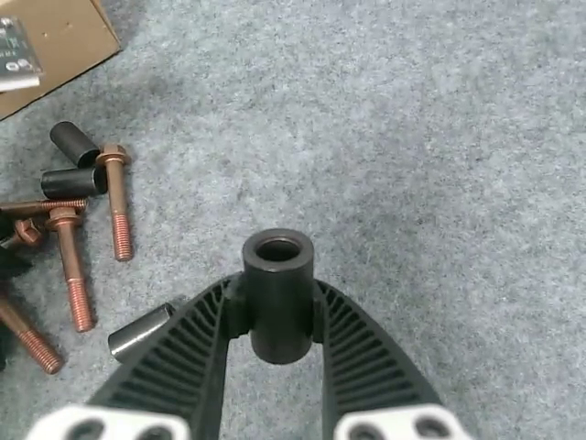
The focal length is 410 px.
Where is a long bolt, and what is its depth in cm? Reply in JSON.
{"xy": [39, 348], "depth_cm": 22.3}
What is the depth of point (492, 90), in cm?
27.2
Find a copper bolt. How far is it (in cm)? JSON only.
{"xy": [114, 156], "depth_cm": 25.9}
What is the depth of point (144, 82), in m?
0.30
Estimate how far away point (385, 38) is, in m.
0.29
